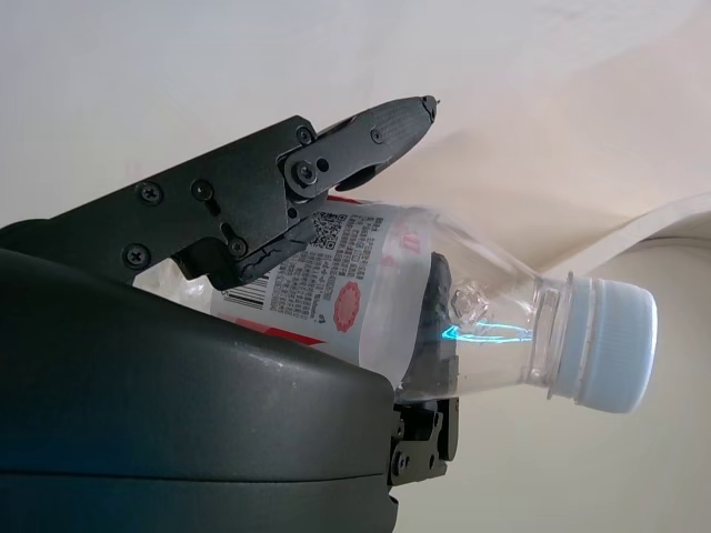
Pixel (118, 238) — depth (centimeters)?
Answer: Roughly 7.0 cm
